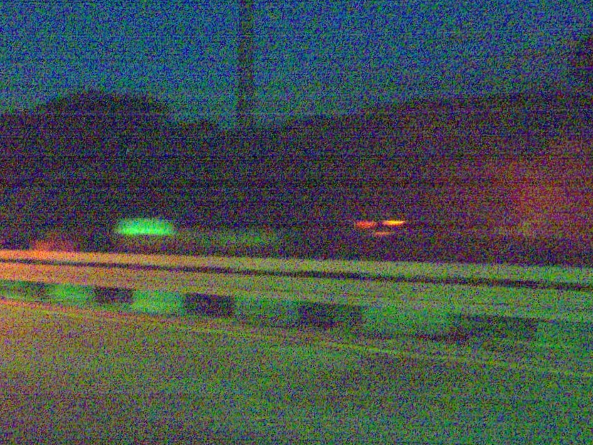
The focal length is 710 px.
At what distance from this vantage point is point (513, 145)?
78947 mm

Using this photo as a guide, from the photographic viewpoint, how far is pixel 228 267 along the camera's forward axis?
1158cm

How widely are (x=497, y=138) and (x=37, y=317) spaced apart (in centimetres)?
7597

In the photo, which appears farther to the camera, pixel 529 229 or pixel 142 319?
pixel 529 229

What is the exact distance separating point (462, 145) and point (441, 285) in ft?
250

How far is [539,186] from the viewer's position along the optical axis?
237 ft

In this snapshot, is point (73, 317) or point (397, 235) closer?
point (73, 317)

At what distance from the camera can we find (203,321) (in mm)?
9710

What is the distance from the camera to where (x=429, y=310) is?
9.33m

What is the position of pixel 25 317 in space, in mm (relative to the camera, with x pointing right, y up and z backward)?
(-4029, -1396, -10099)

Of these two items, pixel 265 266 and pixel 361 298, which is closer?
pixel 361 298

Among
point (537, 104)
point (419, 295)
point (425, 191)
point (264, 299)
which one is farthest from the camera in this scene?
point (537, 104)

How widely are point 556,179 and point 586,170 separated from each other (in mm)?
2494

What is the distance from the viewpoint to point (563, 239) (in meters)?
62.3

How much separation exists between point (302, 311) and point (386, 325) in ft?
7.67

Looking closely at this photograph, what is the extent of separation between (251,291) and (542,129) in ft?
247

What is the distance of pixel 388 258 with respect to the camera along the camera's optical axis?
897 centimetres

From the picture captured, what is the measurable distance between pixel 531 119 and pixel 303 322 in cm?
7722

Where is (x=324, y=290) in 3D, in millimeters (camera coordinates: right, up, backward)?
(318, -827, -9135)

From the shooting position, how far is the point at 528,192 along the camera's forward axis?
71860 millimetres

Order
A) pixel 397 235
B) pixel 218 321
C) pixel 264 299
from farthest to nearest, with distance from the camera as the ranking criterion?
pixel 397 235 > pixel 264 299 > pixel 218 321

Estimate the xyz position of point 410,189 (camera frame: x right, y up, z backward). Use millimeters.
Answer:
(11590, 3424, -78741)

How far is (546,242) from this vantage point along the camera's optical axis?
205 feet
